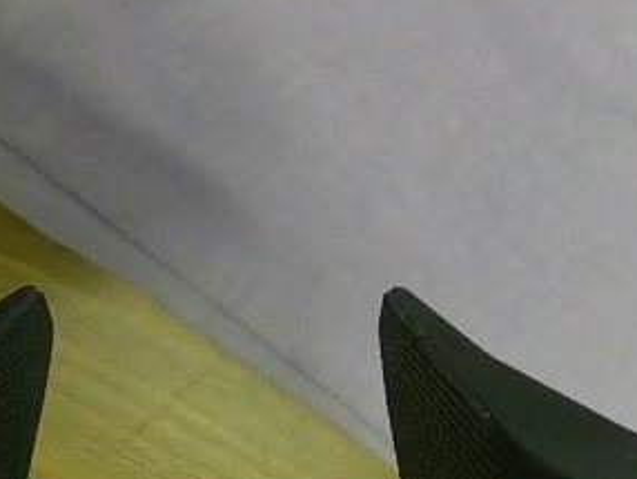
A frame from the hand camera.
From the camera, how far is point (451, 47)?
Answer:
0.187 m
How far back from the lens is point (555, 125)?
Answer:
0.202 m
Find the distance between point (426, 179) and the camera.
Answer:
0.195 m
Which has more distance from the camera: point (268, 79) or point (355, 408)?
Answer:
point (355, 408)
